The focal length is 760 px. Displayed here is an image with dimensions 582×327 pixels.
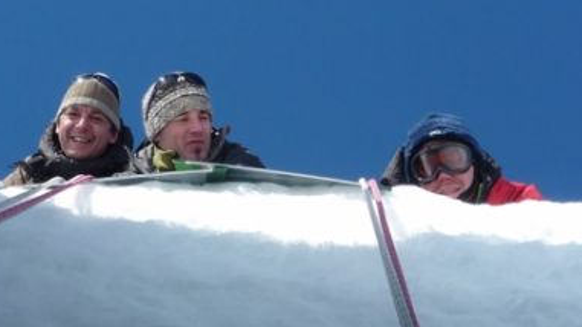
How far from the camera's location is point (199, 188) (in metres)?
3.91

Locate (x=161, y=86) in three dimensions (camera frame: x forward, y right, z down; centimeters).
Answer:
(474, -81, -48)

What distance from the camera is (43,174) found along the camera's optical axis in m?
4.57

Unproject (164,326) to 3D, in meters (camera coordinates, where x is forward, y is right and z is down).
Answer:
(1.94, -0.32, 0.41)

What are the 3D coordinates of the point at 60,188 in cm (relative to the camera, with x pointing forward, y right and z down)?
(320, -98, 11)

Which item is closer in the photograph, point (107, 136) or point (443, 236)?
point (443, 236)

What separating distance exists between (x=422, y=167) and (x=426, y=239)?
1929 millimetres

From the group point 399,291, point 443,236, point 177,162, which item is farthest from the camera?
point 177,162

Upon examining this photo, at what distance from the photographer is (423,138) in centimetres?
475

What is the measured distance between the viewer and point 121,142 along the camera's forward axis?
5038 mm

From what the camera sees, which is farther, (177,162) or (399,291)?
(177,162)

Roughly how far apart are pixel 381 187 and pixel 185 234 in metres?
1.69

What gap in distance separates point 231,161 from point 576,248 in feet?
7.79

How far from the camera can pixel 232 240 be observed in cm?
281

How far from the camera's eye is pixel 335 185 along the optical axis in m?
4.18

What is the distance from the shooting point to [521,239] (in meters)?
3.03

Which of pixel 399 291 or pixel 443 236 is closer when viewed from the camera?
pixel 399 291

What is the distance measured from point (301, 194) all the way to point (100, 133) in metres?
1.54

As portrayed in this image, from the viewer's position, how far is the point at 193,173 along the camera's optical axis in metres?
4.01

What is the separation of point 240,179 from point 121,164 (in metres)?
0.96

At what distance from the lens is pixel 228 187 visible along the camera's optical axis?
158 inches

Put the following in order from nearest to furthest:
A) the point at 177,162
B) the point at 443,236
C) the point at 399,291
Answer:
the point at 399,291
the point at 443,236
the point at 177,162

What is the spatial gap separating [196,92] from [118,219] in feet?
5.89
